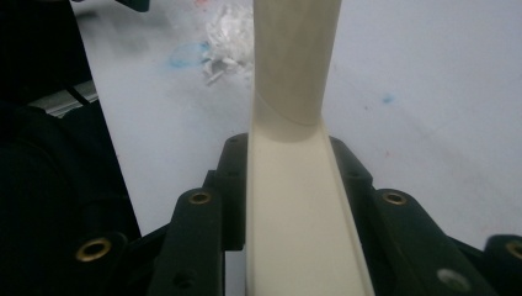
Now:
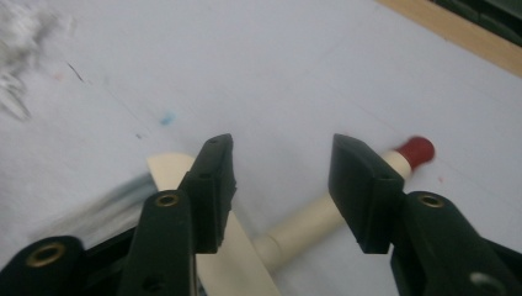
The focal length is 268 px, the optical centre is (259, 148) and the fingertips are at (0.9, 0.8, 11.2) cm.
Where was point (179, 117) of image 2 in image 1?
[399, 99]
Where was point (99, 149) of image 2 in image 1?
[336, 112]
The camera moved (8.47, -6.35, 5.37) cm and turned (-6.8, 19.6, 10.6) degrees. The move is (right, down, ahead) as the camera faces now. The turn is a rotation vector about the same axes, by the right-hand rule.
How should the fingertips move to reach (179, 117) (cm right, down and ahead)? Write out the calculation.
Same point in image 1: (399, 99)
Lens distortion: small
Corrected for the turn = (399, 99) rotated by (6.8, -19.6, -10.6) degrees = (287, 57)
Shift in x = 287 - 179 = 108 px
Pixels from centre = 287 - 259 = 28 px
Depth = (focal length * move right - pixels from centre * move ahead) / shift = (268 * 8.47 - 28 * 5.37) / 108 = (2269.96 - 150.36) / 108 = 2119.6 / 108 = 19.6 cm
Right of the camera = (x - centre x) * depth / focal length = (179 - 259) * 19.6 / 268 = -5.9 cm
Down from the camera = (y - centre y) * depth / focal length = (117 - 148) * 19.6 / 268 = -2.3 cm
Offset = (right, down, depth) - fingertips = (-5.9, -2.3, 19.6) - (0.9, 0.8, 11.2) = (-6.8, -3.1, 8.4) cm
Between the fingers? no
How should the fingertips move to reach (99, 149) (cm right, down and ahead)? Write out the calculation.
Same point in image 1: (336, 112)
Lens distortion: small
Corrected for the turn = (336, 112) rotated by (6.8, -19.6, -10.6) degrees = (233, 75)
Shift in x = 233 - 99 = 134 px
Pixels from centre = 233 - 259 = -26 px
Depth = (focal length * move right - pixels from centre * move ahead) / shift = (268 * 8.47 - (-26) * 5.37) / 134 = (2269.96 - (-139.62)) / 134 = 2409.58 / 134 = 18.0 cm
Right of the camera ~ -10.9 cm
Down from the camera ~ 0.1 cm
Offset = (right, down, depth) - fingertips = (-10.9, 0.1, 18.0) - (0.9, 0.8, 11.2) = (-11.8, -0.7, 6.8) cm
Between the fingers? no
